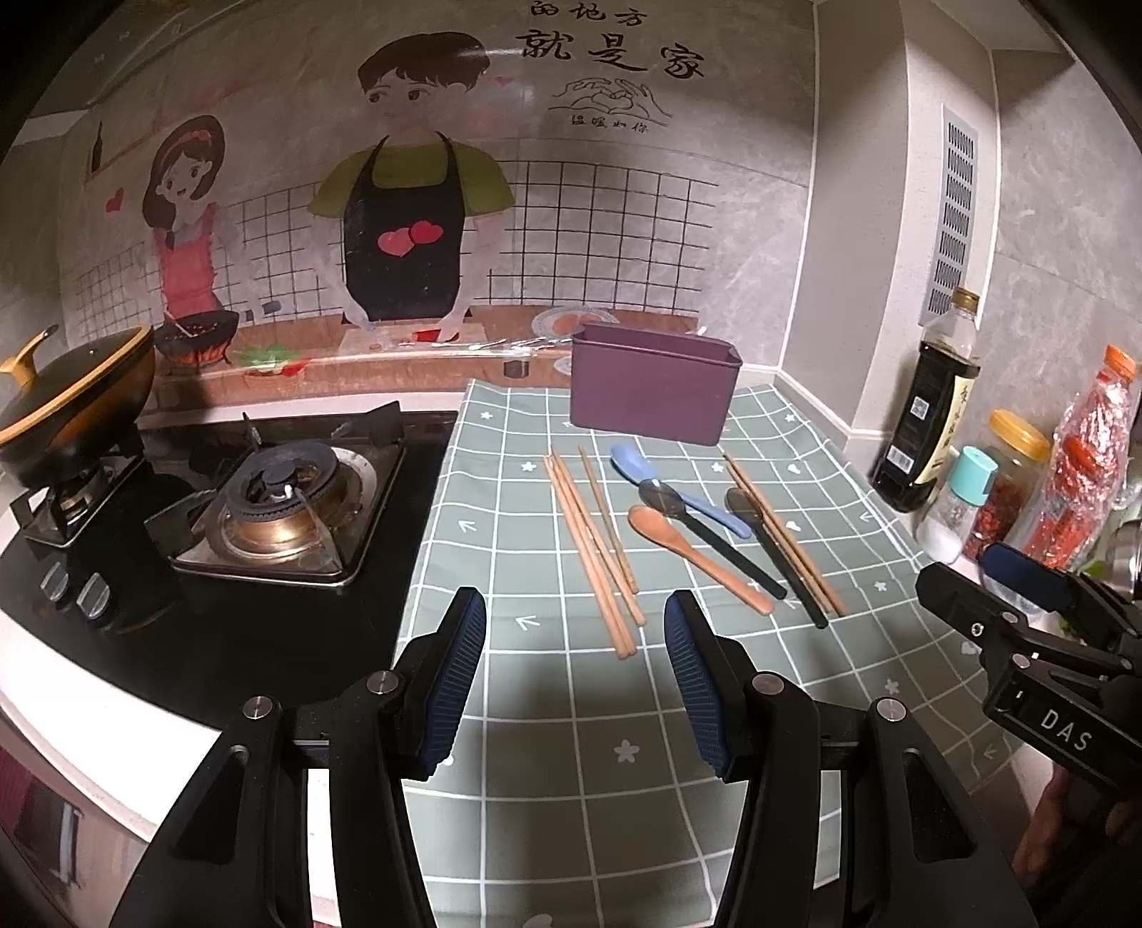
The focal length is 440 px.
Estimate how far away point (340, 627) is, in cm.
25.3
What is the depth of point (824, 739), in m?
0.060
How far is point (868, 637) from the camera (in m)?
0.264
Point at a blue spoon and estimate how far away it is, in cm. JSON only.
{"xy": [628, 462], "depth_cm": 42.0}
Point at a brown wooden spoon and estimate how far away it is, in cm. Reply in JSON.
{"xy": [644, 520], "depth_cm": 36.5}
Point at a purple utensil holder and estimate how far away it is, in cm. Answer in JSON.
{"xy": [640, 381], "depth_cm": 46.3}
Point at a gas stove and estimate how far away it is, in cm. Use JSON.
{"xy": [228, 562], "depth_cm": 27.3}
